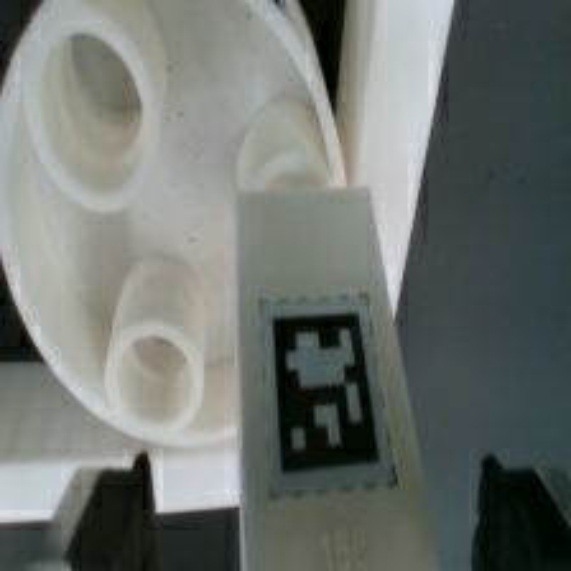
Seen from the camera, the black-and-white square tag lies at a depth of 8.4 centimetres.
The breadth of the black-and-white square tag is about 2.4 centimetres.
